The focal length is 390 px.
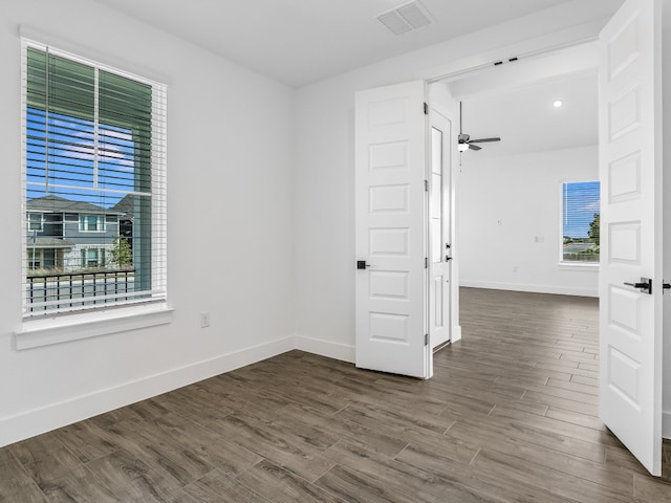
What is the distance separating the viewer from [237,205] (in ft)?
12.0

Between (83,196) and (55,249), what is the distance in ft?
1.32

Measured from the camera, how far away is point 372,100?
138 inches

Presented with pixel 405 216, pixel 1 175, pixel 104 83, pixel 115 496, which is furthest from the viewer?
pixel 405 216

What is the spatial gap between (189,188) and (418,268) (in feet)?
6.75

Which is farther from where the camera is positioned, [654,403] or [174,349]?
[174,349]

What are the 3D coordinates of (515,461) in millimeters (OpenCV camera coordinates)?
(970, 1134, 2084)

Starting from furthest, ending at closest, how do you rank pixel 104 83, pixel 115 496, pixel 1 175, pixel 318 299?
1. pixel 318 299
2. pixel 104 83
3. pixel 1 175
4. pixel 115 496

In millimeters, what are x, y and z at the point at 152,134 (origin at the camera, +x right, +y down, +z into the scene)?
(-1443, -922, 3047)

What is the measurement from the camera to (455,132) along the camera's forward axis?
15.2ft

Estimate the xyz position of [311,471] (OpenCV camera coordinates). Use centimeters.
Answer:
(-12, 115, 202)

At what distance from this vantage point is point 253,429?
8.09 feet

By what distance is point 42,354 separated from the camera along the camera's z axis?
241cm

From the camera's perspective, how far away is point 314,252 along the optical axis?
413 cm

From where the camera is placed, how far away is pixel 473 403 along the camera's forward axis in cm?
283

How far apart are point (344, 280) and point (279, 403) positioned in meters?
1.44

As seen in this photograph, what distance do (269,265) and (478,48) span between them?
2.69 metres

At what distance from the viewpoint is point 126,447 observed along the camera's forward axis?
7.36 ft

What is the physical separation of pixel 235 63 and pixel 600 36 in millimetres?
2862

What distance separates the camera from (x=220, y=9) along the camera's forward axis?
2.74 metres

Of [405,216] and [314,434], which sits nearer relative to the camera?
[314,434]

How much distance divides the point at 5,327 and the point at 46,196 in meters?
0.83

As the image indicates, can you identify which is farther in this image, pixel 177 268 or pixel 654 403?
pixel 177 268
